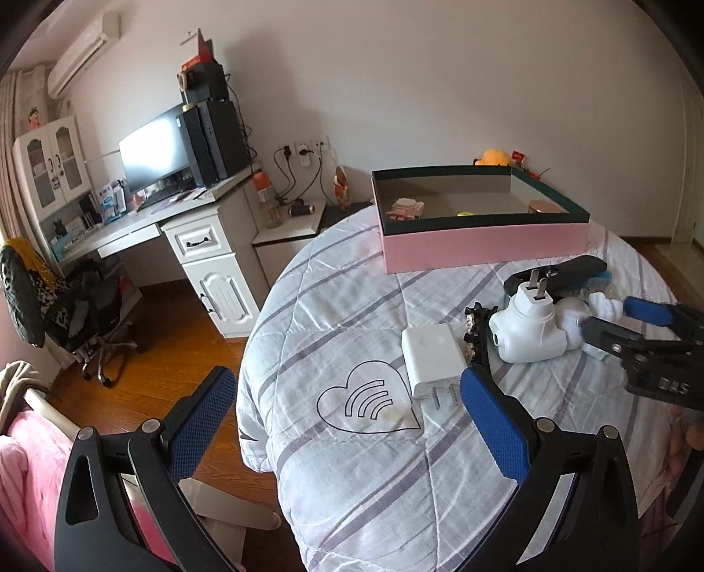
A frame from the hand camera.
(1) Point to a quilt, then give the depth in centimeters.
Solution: (352, 462), 14.1 centimetres
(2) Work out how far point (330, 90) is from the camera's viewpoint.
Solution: 103.8 centimetres
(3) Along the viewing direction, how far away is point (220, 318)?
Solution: 121.2 centimetres
